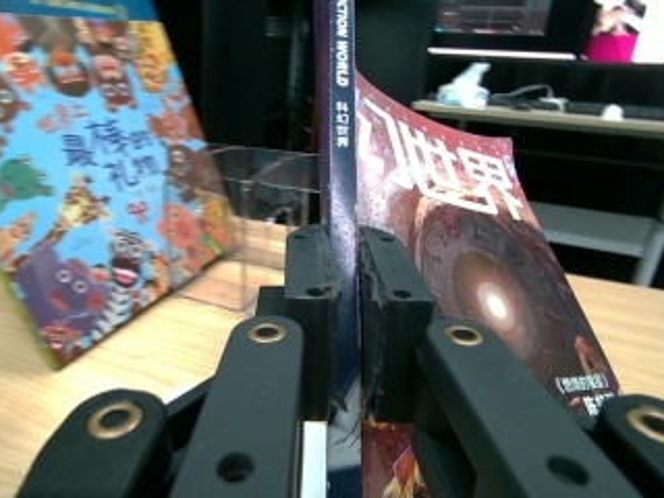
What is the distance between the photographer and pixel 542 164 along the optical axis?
184.8 centimetres

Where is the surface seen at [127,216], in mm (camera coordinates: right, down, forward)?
(-186, -29, 397)

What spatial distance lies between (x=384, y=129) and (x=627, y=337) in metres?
0.375

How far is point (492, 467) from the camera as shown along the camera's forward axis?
0.169 feet

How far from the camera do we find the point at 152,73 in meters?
0.454

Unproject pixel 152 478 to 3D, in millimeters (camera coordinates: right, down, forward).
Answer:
(-21, 27, 51)

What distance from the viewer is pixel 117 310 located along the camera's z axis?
1.218ft

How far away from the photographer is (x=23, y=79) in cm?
33.0

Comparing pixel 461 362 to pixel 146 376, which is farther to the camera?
pixel 146 376

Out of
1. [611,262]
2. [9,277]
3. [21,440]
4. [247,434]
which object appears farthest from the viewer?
[611,262]

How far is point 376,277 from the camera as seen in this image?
0.084 meters

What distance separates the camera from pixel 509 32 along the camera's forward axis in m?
1.657

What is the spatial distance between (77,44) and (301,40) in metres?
1.785

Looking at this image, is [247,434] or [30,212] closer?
[247,434]

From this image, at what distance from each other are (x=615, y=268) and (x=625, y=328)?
1.851 metres

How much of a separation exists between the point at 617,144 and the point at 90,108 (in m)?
1.861

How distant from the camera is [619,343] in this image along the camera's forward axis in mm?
415
